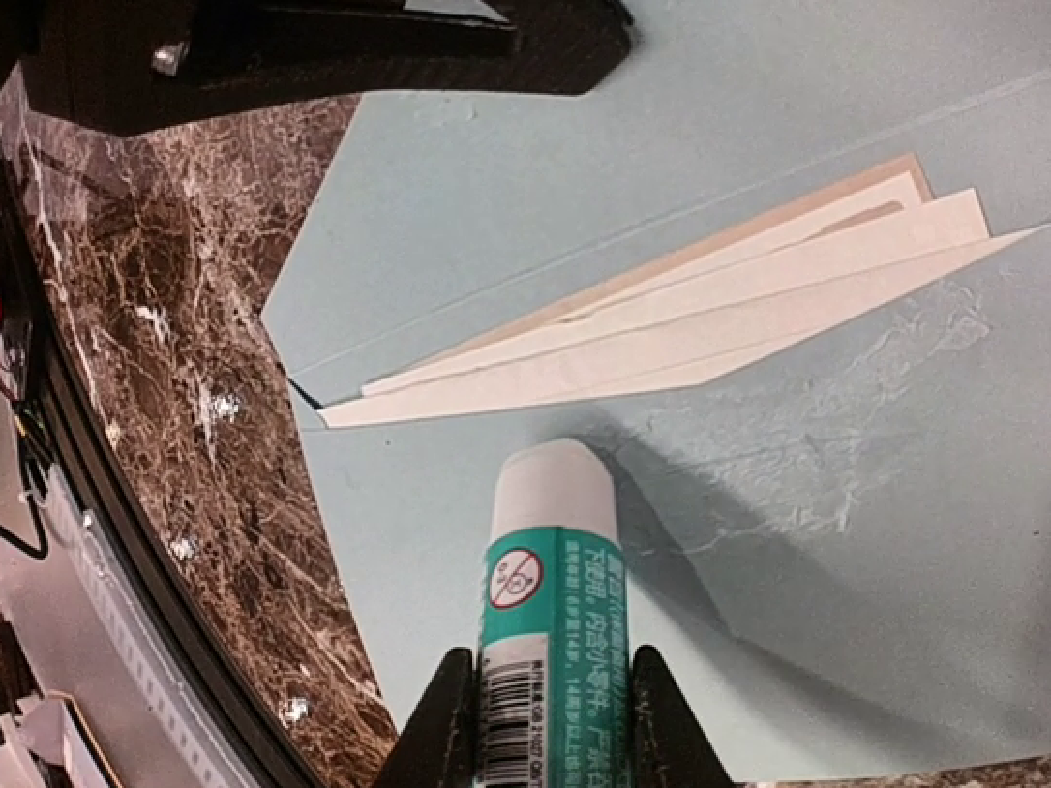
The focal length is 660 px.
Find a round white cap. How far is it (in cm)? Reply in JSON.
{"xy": [556, 483], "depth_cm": 10.6}
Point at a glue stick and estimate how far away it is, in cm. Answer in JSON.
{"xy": [552, 732], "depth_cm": 6.9}
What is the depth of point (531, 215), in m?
0.121
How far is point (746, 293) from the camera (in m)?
0.104
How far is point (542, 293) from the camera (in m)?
0.123
